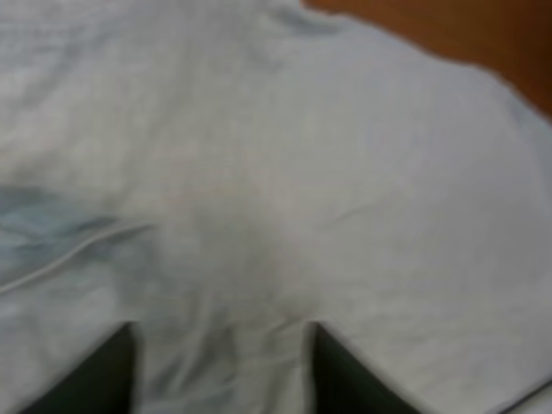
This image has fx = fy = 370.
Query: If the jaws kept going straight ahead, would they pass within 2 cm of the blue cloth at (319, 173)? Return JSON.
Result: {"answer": false}
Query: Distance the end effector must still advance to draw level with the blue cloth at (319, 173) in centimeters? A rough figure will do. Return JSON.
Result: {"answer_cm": 12}
